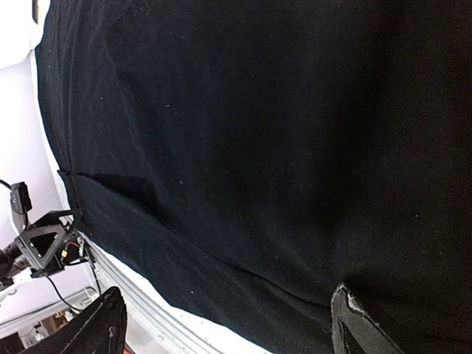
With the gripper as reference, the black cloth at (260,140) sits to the right.
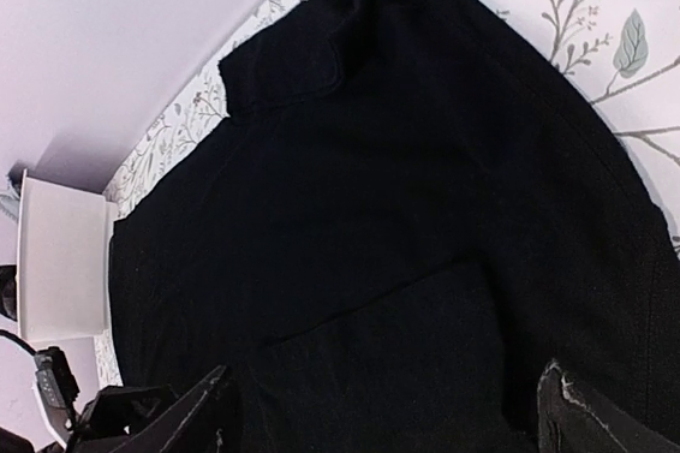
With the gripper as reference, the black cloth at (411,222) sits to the right.
